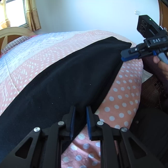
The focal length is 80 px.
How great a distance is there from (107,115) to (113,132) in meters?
0.06

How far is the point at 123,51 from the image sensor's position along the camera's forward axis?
16.0 cm

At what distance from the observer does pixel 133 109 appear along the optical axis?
0.14 m

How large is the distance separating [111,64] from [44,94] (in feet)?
0.58

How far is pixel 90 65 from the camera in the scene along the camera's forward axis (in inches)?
7.30

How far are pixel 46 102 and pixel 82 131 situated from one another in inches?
3.05

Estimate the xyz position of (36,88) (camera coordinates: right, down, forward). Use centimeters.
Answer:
(-9.7, 0.9, 14.2)

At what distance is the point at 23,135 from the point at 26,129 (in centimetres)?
1.3

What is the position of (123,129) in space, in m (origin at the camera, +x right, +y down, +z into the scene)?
(0.039, 0.044, 0.061)

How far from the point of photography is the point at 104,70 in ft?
0.58

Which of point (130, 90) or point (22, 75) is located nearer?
point (130, 90)

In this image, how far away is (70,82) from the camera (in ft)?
0.50

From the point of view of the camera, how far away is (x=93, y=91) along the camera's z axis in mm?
139

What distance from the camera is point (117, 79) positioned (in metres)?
0.18

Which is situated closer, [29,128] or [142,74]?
[29,128]

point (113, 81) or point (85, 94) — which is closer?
point (85, 94)

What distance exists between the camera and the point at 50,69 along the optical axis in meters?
0.18
